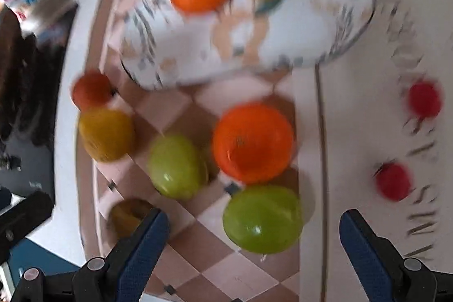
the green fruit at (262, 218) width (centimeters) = 5.8
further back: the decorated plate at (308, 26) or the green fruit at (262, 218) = decorated plate
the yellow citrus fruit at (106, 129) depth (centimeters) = 22.1
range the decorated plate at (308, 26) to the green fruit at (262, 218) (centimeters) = 16.8
